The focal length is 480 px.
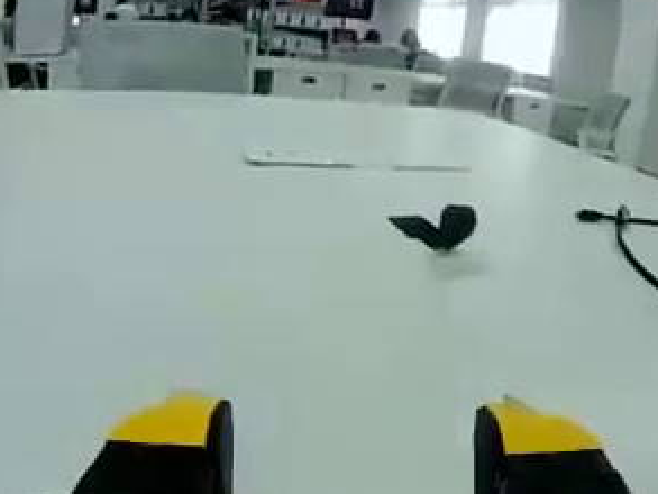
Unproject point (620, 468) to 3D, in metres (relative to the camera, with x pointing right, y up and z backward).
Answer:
(0.121, -0.100, -0.158)

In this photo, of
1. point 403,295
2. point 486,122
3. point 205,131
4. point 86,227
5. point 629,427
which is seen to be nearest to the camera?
point 629,427

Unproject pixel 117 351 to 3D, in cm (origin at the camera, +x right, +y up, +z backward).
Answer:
(-9.9, -5.2, -20.6)

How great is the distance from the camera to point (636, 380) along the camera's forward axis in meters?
0.212

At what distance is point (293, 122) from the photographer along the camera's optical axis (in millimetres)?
784

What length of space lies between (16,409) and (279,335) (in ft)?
0.440

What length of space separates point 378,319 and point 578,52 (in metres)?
4.667

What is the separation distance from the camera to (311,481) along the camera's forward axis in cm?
15.7

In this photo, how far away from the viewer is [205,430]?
0.307 ft

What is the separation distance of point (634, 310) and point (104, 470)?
0.328 metres

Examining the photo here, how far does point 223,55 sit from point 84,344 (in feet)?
3.639

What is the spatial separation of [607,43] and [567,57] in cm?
52.4

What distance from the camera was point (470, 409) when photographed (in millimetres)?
198

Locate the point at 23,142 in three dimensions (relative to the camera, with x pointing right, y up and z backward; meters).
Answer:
(-0.395, 0.119, -0.507)

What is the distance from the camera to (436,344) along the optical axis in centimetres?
24.4

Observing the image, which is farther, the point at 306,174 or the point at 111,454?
the point at 306,174

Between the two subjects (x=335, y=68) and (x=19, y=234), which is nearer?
(x=19, y=234)

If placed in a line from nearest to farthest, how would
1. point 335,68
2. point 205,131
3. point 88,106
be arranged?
point 205,131, point 88,106, point 335,68

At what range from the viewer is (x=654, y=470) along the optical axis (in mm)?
153

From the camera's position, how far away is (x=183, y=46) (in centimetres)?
109.8

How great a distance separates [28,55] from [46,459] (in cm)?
246.8

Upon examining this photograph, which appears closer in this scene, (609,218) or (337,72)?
(609,218)

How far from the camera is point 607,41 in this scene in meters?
3.470
